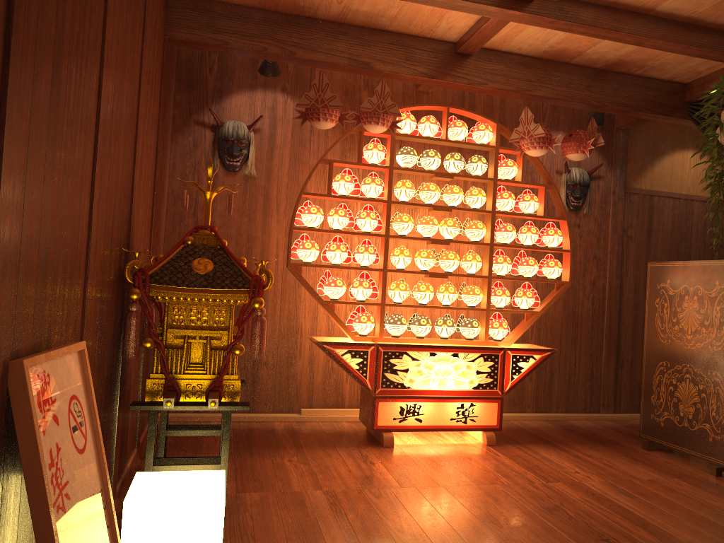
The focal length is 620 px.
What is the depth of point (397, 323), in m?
4.004
